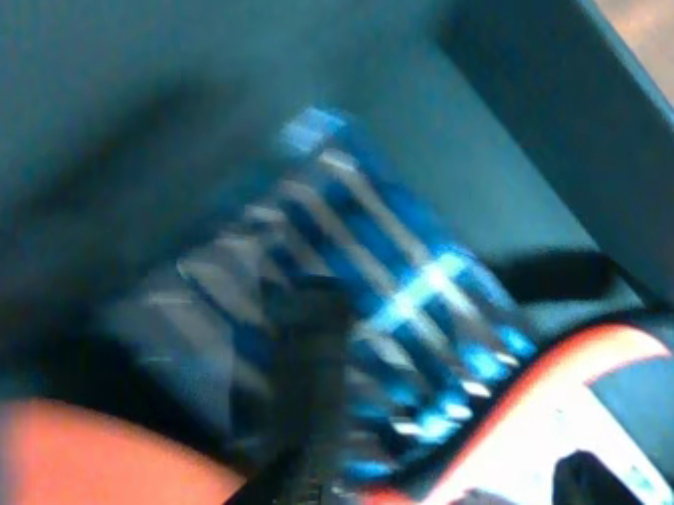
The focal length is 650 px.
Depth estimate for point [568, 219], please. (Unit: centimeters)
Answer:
16.5 cm.
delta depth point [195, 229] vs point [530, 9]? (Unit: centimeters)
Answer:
5.6 cm.
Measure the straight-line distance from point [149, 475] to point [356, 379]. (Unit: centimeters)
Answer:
4.8 cm.
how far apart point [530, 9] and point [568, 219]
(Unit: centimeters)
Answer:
7.6 cm.
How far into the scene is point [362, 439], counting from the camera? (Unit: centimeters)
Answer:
15.4 cm.
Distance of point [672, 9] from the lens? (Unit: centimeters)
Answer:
17.0 cm.
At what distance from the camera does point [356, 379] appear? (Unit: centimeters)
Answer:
15.7 cm.
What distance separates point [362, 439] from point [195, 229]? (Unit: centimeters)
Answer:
6.3 cm.
